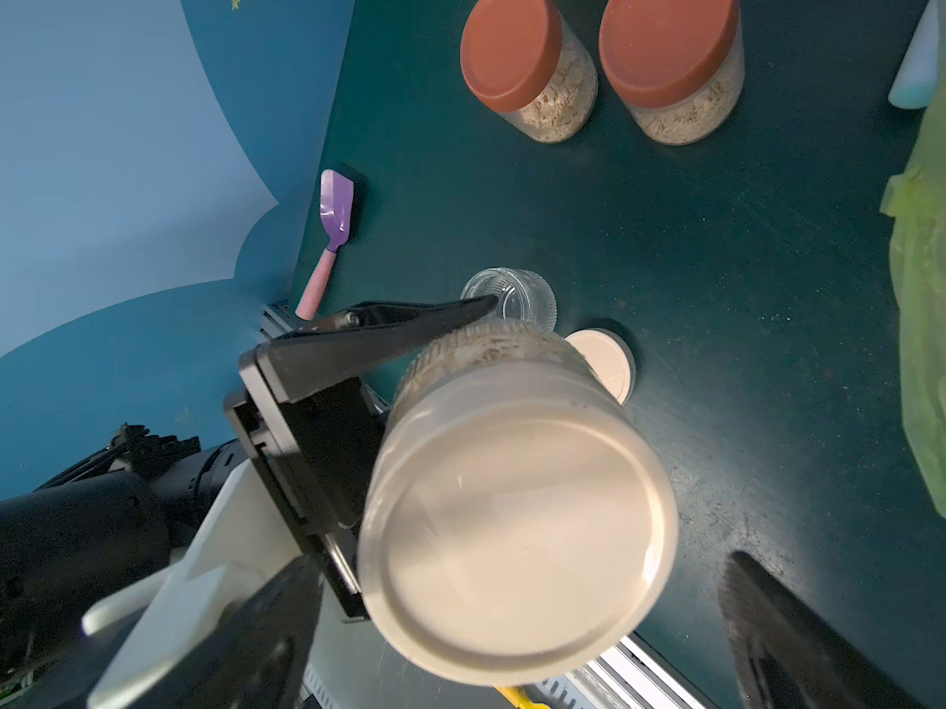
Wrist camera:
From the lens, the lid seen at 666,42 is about 253 mm away.
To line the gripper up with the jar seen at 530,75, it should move 13 mm to the right and 118 mm up.
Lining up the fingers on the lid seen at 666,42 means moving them 93 mm to the right and 130 mm up.
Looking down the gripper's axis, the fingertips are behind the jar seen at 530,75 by 294 mm.
